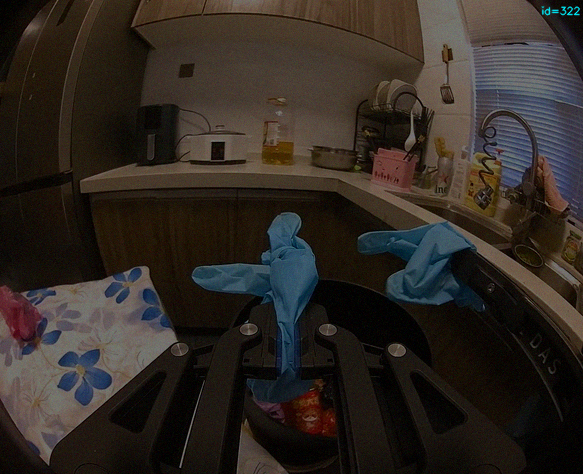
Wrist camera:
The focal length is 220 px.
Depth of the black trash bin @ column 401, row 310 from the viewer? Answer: roughly 25 centimeters
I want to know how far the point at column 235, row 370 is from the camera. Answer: roughly 6 centimeters
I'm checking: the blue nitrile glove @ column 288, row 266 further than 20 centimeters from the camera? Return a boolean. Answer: false
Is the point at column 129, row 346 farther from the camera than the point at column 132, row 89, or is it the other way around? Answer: the point at column 132, row 89
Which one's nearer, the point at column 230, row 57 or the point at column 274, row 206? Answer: the point at column 274, row 206
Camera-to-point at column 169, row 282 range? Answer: roughly 79 centimeters
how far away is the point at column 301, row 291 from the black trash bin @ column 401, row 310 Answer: roughly 23 centimeters
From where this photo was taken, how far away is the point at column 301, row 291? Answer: roughly 9 centimeters
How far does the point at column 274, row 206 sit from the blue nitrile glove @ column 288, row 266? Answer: roughly 67 centimeters
